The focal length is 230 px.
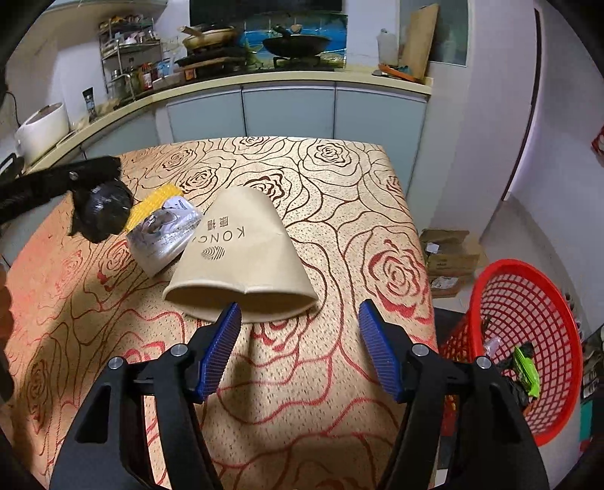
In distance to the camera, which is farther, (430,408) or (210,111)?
(210,111)

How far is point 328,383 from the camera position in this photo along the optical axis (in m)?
0.115

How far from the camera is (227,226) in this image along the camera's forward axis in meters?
0.140

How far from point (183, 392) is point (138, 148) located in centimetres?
104.6

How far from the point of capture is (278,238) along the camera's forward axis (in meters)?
0.135

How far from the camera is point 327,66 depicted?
0.913m

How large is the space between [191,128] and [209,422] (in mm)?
1060

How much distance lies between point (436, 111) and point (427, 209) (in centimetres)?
40.3

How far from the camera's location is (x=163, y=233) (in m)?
0.169

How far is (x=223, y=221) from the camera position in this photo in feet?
0.471

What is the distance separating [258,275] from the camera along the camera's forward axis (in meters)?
0.118

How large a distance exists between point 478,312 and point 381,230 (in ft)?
0.376

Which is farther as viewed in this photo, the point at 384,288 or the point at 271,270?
the point at 384,288

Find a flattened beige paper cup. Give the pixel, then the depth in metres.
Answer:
(242, 256), 0.125 metres

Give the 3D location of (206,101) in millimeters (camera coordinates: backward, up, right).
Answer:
(-758, 599, -383)

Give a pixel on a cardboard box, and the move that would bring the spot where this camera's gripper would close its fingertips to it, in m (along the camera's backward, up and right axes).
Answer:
(449, 253), offset (-0.677, 0.015, 0.608)

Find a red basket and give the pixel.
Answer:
(529, 302)

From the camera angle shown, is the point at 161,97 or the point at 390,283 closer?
the point at 390,283

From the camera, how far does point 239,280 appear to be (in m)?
0.115

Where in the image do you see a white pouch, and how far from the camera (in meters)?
(164, 234), 0.170 meters

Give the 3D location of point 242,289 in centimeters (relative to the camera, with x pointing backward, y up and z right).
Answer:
(-11.2, -2.1, -2.9)

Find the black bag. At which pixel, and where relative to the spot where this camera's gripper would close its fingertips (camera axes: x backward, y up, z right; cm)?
(104, 213), offset (3.6, 5.6, -10.9)
